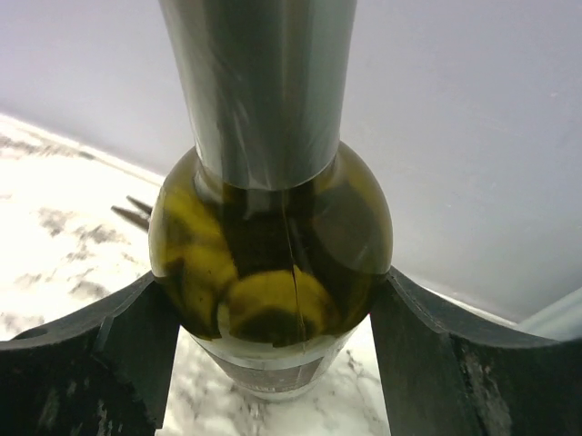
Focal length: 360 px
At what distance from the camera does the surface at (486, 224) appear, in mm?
Roughly 288mm
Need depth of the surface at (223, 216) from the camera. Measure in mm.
Roughly 80mm
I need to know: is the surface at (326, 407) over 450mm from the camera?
No
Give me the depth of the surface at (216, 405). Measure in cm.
Roughly 24.0cm
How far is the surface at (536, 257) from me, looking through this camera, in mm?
Roughly 290mm
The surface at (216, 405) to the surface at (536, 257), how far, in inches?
Roughly 10.8in
